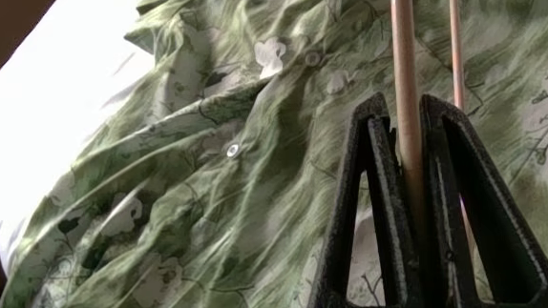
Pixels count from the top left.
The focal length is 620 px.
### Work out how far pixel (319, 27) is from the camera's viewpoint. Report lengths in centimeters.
Somewhere near 54.2 centimeters.

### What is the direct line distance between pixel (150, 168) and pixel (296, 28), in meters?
Close to 0.184 meters.

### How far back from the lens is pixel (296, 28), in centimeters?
Approximately 57.0 centimeters.

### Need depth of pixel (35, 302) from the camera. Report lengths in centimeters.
Roughly 61.8 centimeters from the viewpoint.

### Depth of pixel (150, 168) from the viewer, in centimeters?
About 56.9 centimeters.

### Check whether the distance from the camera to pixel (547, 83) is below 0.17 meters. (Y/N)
N

